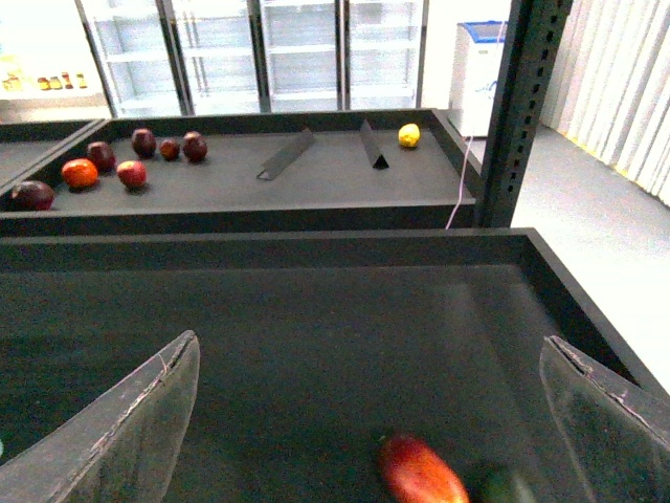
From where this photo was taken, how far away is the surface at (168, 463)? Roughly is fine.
82 mm
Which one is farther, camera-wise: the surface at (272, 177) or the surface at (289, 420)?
The surface at (272, 177)
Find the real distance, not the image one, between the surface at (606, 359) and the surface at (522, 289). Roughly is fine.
221 mm
